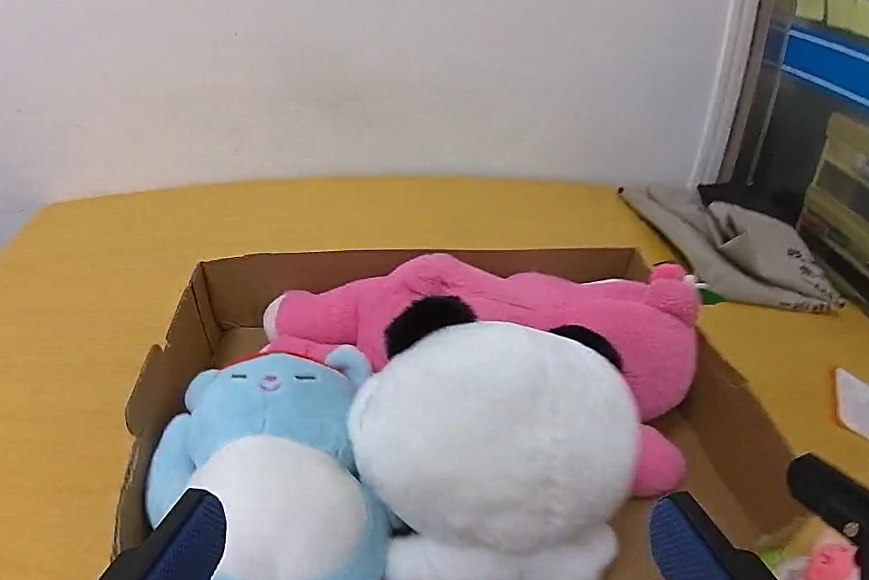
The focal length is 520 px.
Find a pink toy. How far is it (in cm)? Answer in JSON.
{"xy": [646, 323], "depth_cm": 36.7}
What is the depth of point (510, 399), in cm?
24.2
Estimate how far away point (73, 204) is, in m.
0.728
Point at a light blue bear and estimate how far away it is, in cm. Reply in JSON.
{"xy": [261, 437], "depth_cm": 26.4}
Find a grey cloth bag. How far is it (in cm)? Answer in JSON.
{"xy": [748, 255], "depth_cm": 65.8}
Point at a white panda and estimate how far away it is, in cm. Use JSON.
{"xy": [498, 437], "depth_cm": 23.5}
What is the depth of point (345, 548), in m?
0.246
